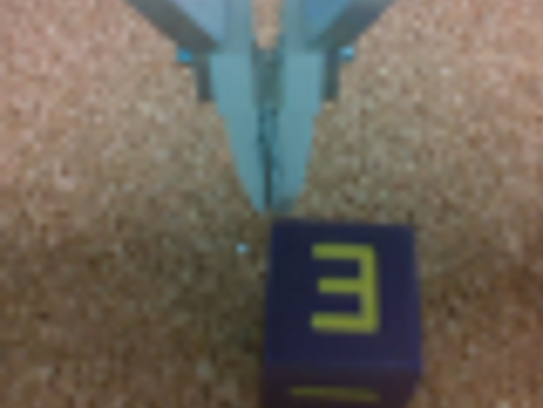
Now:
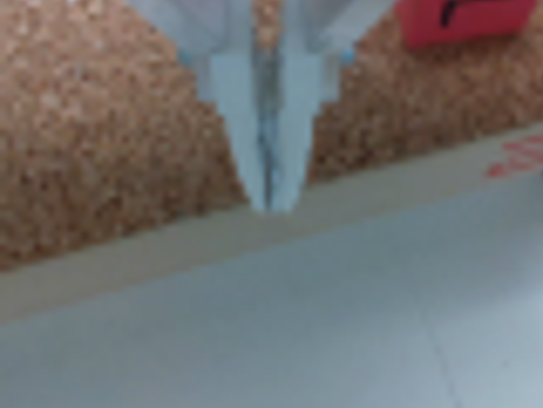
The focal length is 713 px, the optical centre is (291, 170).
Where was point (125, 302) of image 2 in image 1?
out of view
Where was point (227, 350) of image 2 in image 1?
out of view
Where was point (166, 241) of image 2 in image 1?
out of view
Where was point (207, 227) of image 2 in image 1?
out of view
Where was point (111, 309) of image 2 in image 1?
out of view
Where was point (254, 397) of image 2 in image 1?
out of view
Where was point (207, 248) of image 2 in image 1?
out of view
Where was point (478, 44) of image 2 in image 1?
out of view
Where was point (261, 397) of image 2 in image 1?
out of view
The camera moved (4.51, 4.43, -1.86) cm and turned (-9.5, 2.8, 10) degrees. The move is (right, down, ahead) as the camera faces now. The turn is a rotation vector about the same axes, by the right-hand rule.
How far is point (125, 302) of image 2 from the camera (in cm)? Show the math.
Match in image 1: out of view, so can't triangulate
Estimated depth ≈ 29.3 cm
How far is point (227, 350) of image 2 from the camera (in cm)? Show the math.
Match in image 1: out of view, so can't triangulate
Estimated depth ≈ 28.5 cm
